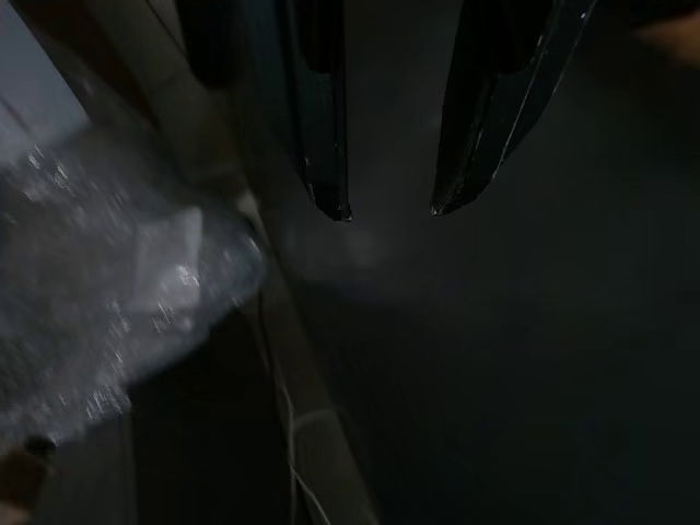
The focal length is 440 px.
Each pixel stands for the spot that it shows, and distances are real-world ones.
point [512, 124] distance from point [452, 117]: 1.6 cm
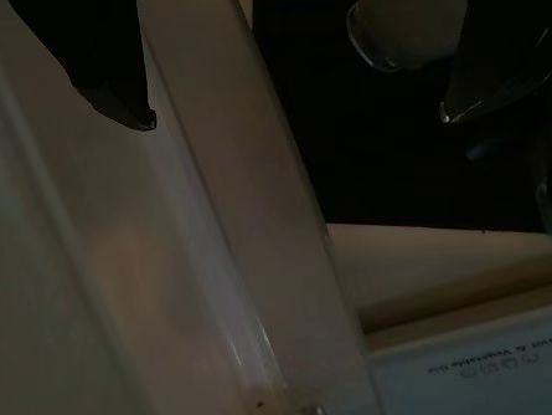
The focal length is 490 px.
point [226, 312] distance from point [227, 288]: 1.9 cm
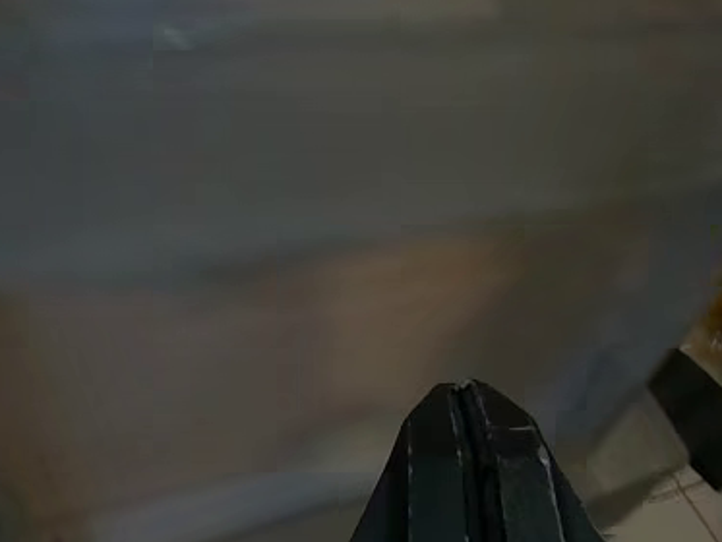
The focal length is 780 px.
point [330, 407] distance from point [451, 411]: 36.3 cm
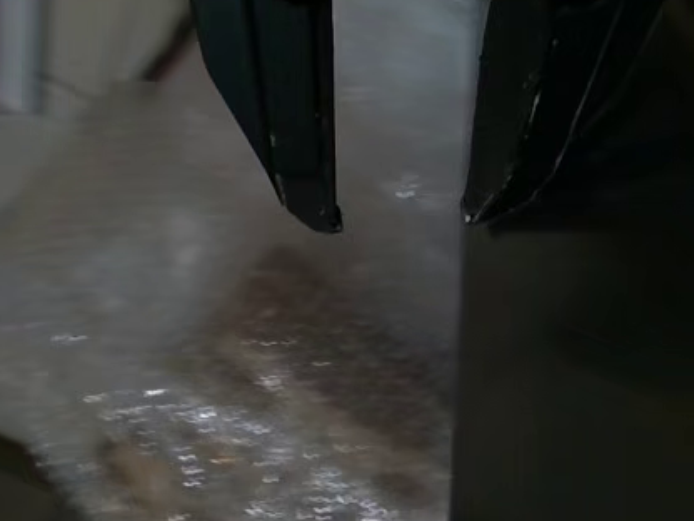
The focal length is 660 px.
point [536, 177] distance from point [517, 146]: 0.5 cm
